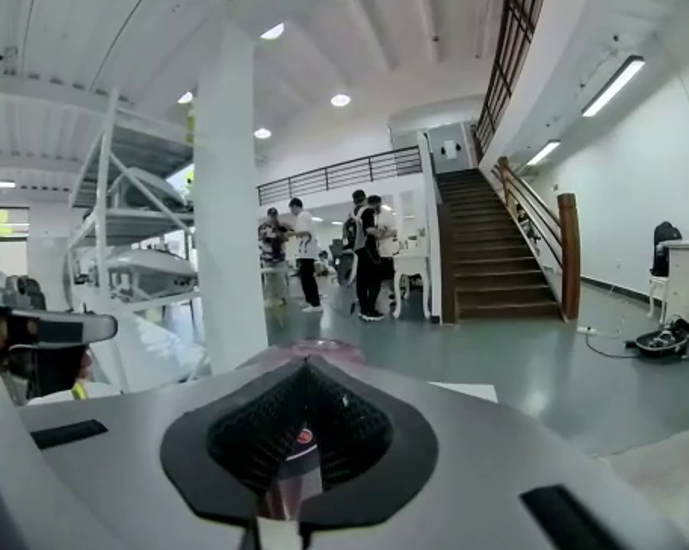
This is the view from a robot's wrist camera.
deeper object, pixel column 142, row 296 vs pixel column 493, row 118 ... Pixel column 493, row 118.
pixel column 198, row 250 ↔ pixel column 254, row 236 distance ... 0.29 meters.
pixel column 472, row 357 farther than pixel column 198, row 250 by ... 0.81 meters.
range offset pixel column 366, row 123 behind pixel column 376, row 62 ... 1.36 meters.
